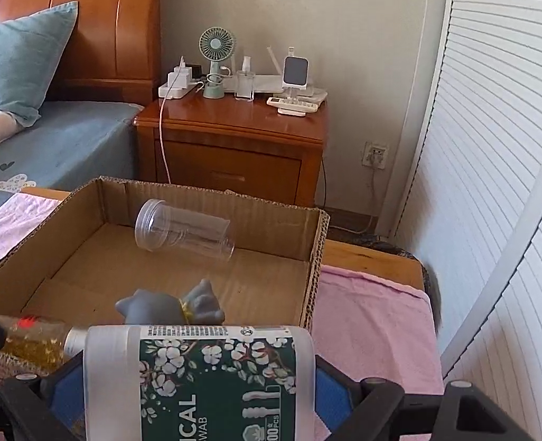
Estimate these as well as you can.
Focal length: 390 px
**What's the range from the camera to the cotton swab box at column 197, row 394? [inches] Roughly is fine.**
I'd say 4 in.

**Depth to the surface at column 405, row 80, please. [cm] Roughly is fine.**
I'd estimate 118 cm.

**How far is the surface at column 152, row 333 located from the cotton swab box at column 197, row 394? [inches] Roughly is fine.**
That's roughly 1 in.

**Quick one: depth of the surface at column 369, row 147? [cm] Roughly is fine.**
I'd say 132 cm.

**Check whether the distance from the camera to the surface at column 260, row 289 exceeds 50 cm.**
no

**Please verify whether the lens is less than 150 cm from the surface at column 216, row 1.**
yes

